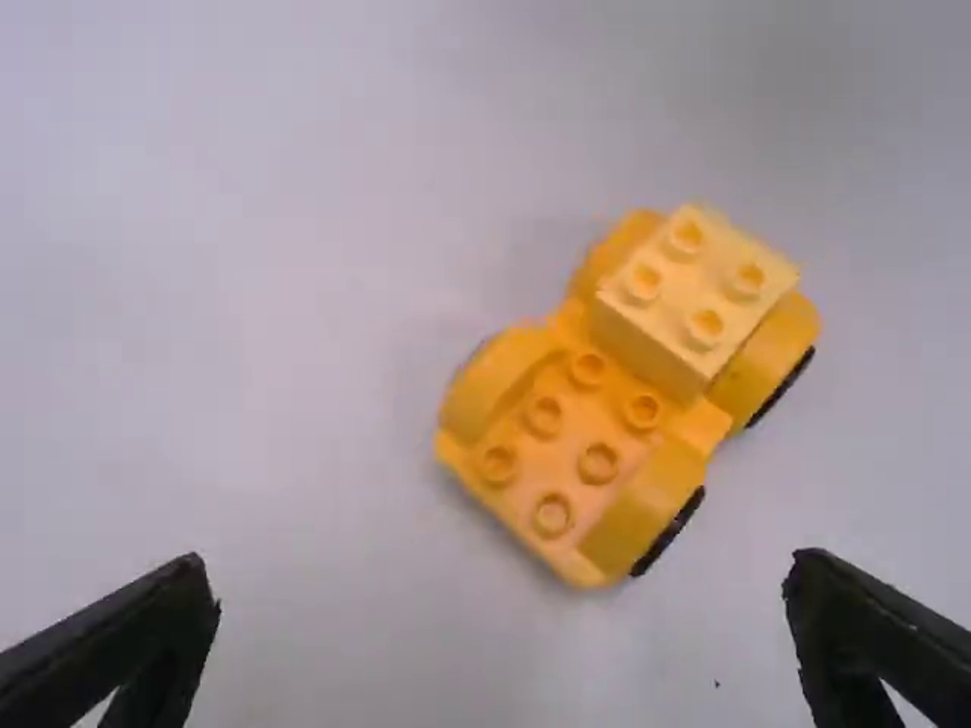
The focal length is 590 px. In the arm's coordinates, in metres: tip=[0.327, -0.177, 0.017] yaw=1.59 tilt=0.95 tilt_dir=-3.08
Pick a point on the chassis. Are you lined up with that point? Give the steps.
Chassis: pixel (556, 457)
Spot straight below the gripper: (516, 619)
Gap right in the picture ≈ 0.012 m
Gap up in the picture ≈ 0.033 m
Picture right, in the arm's axes = (cos(yaw), sin(yaw)) = (cos(1.59), sin(1.59)) = (-0.019, 1.000)
Picture up, in the arm's axes = (-sin(yaw), cos(yaw)) = (-1.000, -0.019)
Move = gap right × picture right + gap up × picture up = 0.012 × (-0.019, 1.000) + 0.033 × (-1.000, -0.019) = (-0.033, 0.011) m
Target = tip + move = (0.327, -0.177) + (-0.033, 0.011) = (0.294, -0.166) m
Distance to move = √((-0.033)² + 0.011²) = 0.035 m
Lined up (within 0.02 m)? 0.035 ≥ 0.02, so no
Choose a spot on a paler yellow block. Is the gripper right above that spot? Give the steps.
Paler yellow block: pixel (700, 290)
Spot straight below the gripper: (516, 619)
Gap right in the picture ≈ 0.046 m
Gap up in the picture ≈ 0.066 m
Picture right, in the arm's axes = (cos(yaw), sin(yaw)) = (cos(1.59), sin(1.59)) = (-0.019, 1.000)
Picture up, in the arm's axes = (-sin(yaw), cos(yaw)) = (-1.000, -0.019)
Move = gap right × picture right + gap up × picture up = 0.046 × (-0.019, 1.000) + 0.066 × (-1.000, -0.019) = (-0.067, 0.045) m
Target = tip + move = (0.327, -0.177) + (-0.067, 0.045) = (0.260, -0.132) m
Distance to move = √((-0.067)² + 0.045²) = 0.081 m
Lined up (within 0.02 m)? 0.081 ≥ 0.02, so no
